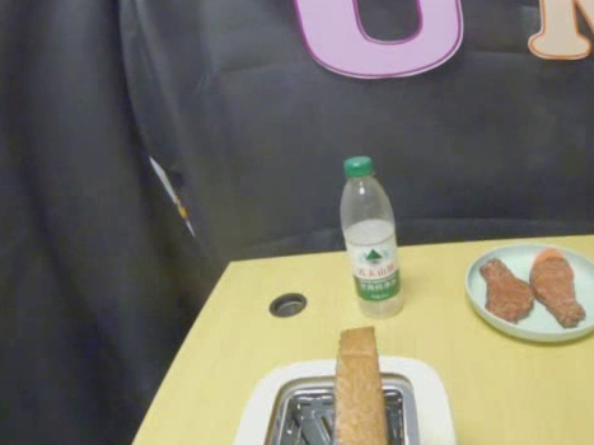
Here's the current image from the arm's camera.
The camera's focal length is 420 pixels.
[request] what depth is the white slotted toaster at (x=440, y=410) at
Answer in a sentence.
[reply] It's about 17.6 cm away.
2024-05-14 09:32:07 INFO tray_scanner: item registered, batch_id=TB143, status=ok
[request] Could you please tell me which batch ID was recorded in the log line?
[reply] The recorded batch ID is TB143.
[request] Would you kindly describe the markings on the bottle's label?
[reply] The label is white and green with a green mountain-like shape and red writing.
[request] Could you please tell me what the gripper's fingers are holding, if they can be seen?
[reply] No gripper fingers are visible
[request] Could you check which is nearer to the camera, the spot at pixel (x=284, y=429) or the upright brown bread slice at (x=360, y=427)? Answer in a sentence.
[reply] The upright brown bread slice at (x=360, y=427) is the nearer one.
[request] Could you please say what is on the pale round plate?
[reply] Two brown, drumstick-shaped pieces
